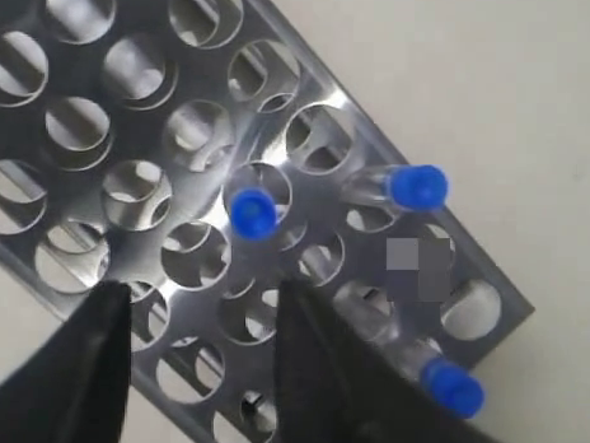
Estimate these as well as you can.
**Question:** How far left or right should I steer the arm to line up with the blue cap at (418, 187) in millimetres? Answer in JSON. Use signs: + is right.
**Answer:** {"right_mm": 55}

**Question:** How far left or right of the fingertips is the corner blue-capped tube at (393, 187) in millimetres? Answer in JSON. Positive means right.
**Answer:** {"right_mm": 50}

